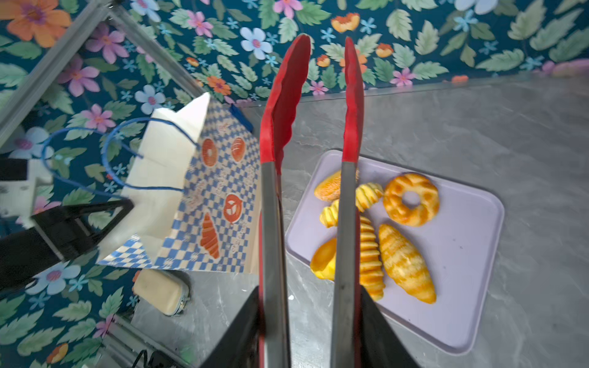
Prompt: If you stood behind the camera looking the way it points, which hand would be on the side of the tray at (457, 240): left or right?
Response: right

Prompt: If this photo were mirrored left to right, would the croissant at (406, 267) end up on the left half?
Response: yes

